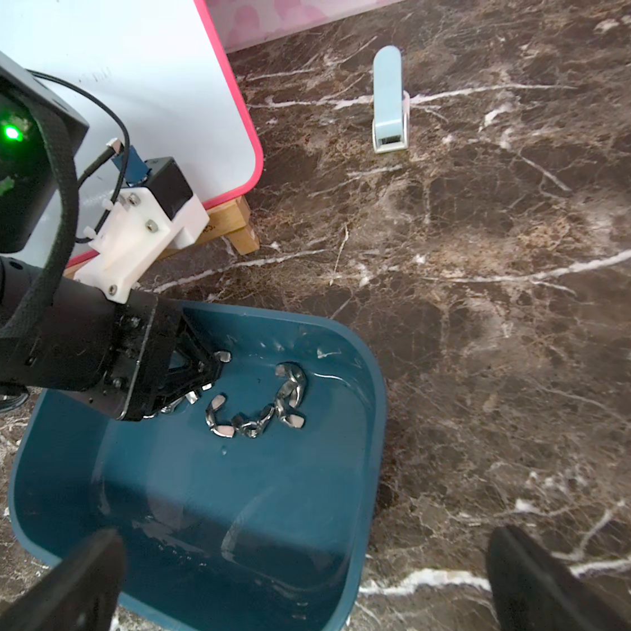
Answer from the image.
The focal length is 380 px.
### What lateral offset separates the wooden stand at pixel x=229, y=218 from the gripper's fingertips?
A) left: 55 mm B) right: 55 mm
A) left: 55 mm

### Determine the axial distance between the fingertips and the wooden stand.
A) 234 mm B) 98 mm C) 151 mm
A) 234 mm

